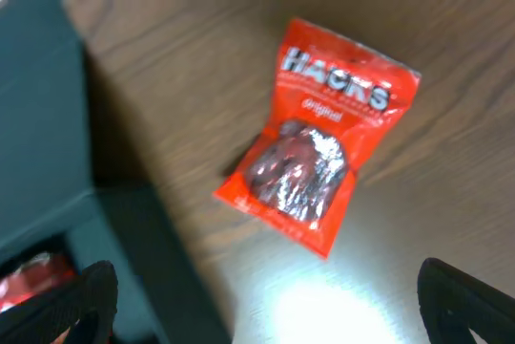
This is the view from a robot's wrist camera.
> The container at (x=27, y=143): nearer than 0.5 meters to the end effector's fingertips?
yes
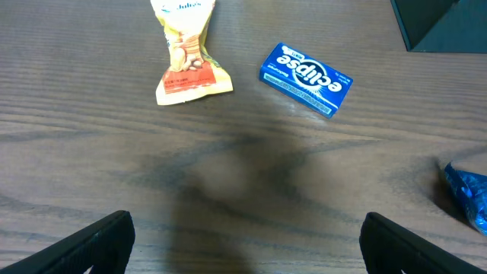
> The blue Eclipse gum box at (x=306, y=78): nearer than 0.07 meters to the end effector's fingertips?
no
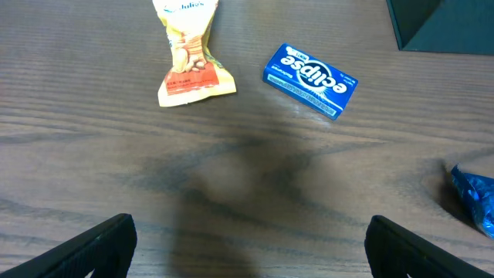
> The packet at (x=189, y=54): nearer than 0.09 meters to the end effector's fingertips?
no
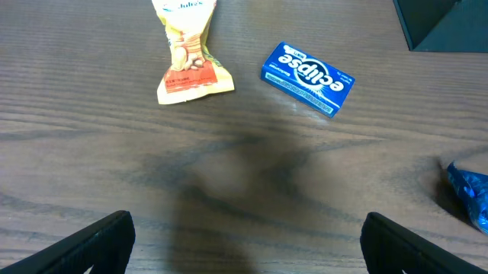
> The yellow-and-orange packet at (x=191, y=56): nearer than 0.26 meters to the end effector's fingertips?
yes
